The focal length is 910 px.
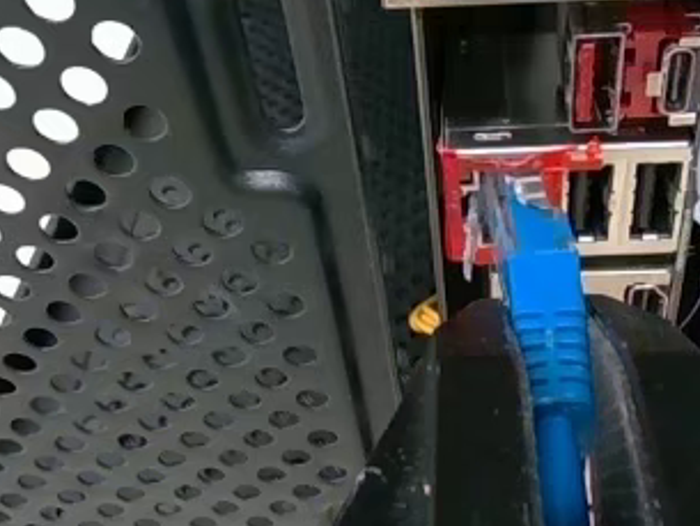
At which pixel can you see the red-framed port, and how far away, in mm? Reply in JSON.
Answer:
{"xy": [455, 205], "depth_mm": 119}

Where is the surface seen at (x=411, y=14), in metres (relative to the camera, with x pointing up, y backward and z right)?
(0.028, -0.101, 0.007)

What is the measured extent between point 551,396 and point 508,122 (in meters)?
0.04

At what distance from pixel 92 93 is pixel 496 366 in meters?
0.06

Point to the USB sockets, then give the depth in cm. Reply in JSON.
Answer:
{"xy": [648, 196], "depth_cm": 11.7}

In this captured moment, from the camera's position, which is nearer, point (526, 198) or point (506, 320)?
point (506, 320)

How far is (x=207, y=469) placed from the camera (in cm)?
16.3

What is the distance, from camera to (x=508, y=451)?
6.8cm

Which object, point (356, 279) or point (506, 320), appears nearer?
point (506, 320)

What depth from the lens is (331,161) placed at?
0.11m

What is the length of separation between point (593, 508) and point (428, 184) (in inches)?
1.99

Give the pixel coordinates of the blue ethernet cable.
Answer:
[549,327]

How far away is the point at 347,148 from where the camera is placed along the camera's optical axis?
0.11m

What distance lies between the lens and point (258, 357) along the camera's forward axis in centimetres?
13.7

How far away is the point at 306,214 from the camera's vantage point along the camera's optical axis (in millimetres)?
116

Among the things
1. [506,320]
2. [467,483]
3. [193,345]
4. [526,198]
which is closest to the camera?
[467,483]

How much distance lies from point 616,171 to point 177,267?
0.194ft

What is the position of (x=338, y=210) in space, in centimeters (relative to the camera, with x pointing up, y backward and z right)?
(0.7, -11.8, -0.1)

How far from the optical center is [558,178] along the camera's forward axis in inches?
4.48

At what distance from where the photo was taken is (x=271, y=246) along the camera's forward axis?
122mm
